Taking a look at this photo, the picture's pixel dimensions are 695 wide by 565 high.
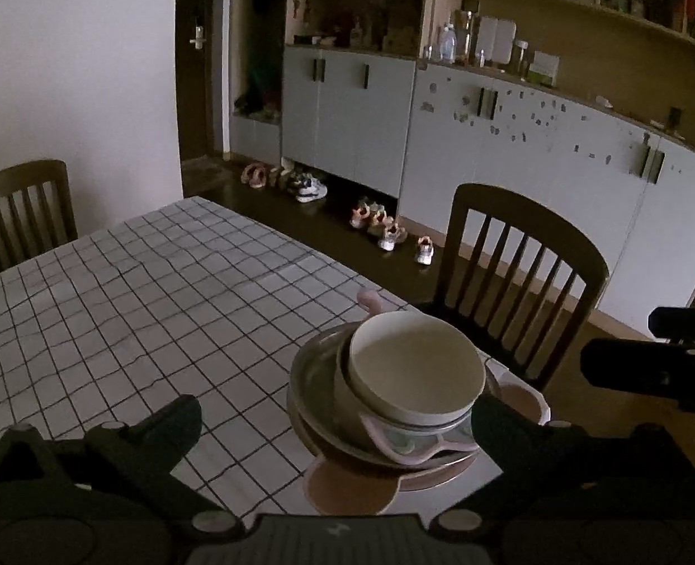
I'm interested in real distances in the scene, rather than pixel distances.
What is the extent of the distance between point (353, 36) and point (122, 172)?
1.83 meters

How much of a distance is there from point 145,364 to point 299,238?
184.5 cm

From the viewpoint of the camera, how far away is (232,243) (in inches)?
27.08

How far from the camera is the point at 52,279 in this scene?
555 mm

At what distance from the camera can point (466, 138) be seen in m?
1.92

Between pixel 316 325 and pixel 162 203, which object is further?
pixel 162 203

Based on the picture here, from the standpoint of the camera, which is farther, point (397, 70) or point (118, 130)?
point (397, 70)

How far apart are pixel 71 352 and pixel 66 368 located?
31 mm

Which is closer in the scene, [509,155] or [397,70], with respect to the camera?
[509,155]

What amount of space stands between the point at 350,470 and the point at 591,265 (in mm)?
696

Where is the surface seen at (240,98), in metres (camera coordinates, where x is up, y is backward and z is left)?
(1.456, -2.996, 0.829)

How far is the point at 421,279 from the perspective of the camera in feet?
6.67

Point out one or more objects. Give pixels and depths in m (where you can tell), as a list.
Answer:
- cream bowl (414,366): 0.321 m
- pink dish (398,442): 0.281 m
- worktop (129,316): 0.510 m
- metal bowl (311,372): 0.352 m
- dark wooden chair (520,272)
- pinkish plate (348,490): 0.296 m

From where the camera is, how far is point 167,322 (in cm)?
51.1

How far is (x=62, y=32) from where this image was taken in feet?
2.83

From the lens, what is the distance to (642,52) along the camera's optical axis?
1374 millimetres

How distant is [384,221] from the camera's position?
2.34m

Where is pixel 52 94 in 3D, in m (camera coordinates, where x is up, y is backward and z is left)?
(0.583, -0.940, 0.887)
